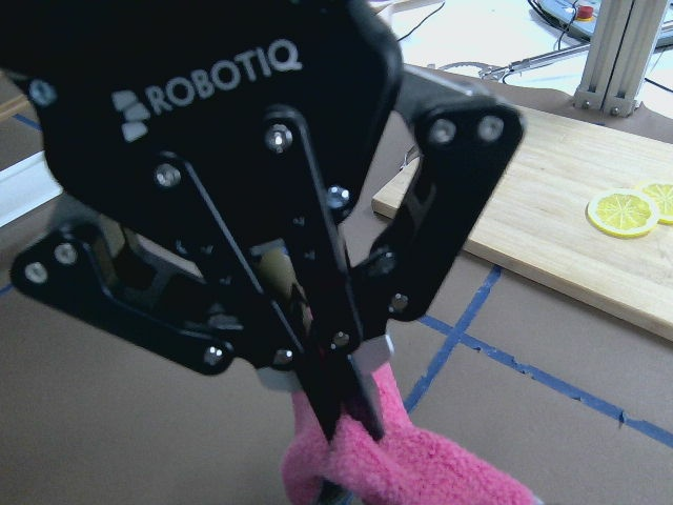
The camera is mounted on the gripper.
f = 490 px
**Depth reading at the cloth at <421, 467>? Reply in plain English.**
About 15.8 cm.

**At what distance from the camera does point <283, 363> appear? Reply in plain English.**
About 14.1 cm.

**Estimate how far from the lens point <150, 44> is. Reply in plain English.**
Its depth is about 9.4 cm.

